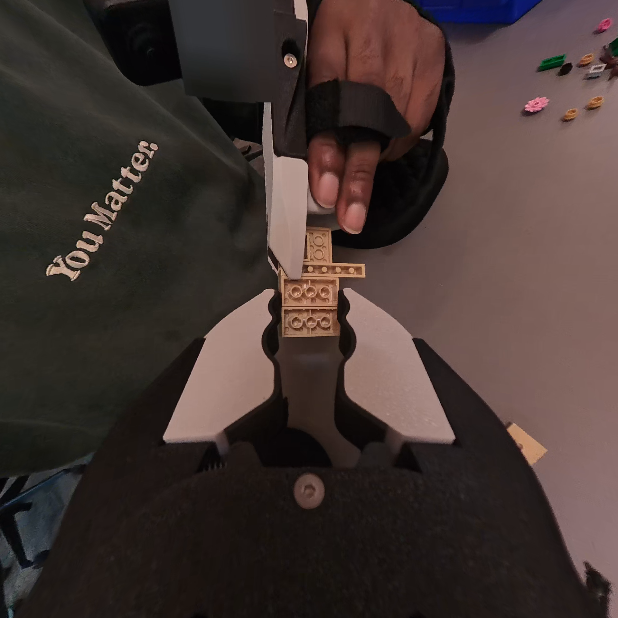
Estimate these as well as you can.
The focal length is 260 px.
Question: Which is closer to where the photo was taken from, the surface at (311,116) or the surface at (67,236)?
Answer: the surface at (311,116)

Question: What depth does the camera see the surface at (468,28) at?
Answer: approximately 321 millimetres

Question: Give me the depth of the surface at (461,366).
Answer: approximately 164 millimetres

Question: What's the range from the camera to the surface at (211,194)?
Answer: approximately 237 millimetres

Question: Need the closer of the surface at (306,141) and the surface at (0,197) to the camera.
Answer: the surface at (306,141)

Question: Estimate the distance that separates the surface at (67,236) and the surface at (306,141).
Answer: approximately 166 millimetres

